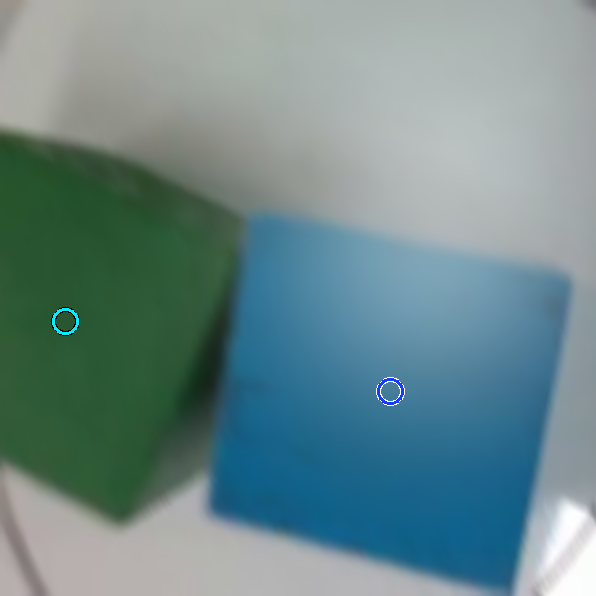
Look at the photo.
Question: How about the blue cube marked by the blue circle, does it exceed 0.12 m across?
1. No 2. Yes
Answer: 1

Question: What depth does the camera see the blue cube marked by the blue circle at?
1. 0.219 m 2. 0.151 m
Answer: 2

